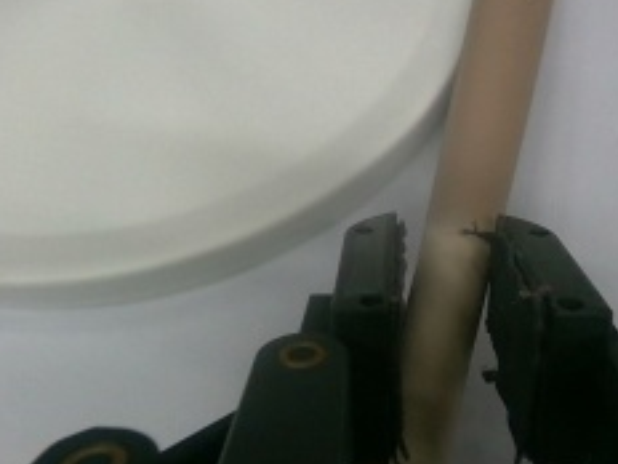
[request] Does the surface at column 371, row 393 or the surface at column 14, row 108 sit farther from the camera?
[reply] That's the surface at column 14, row 108.
[request] Which one is more in the foreground, the surface at column 67, row 76 or the surface at column 25, row 230?
[reply] That would be the surface at column 25, row 230.
[request] Straight-line distance, the surface at column 400, row 89 to the surface at column 25, row 230, in m?
[reply] They're about 0.094 metres apart.
[request] Where along the depth axis is the surface at column 400, row 89, counting from the camera, in m?
[reply] 0.146 metres from the camera.
[request] Say the depth of the surface at column 123, row 124. (in m)
[reply] Around 0.151 metres.
[request] Find the depth of the surface at column 259, row 108. (in m)
[reply] The camera is 0.148 metres from the surface at column 259, row 108.
[request] need distance the surface at column 14, row 108 to the surface at column 371, row 393
(in m)
[reply] Somewhere around 0.124 metres.
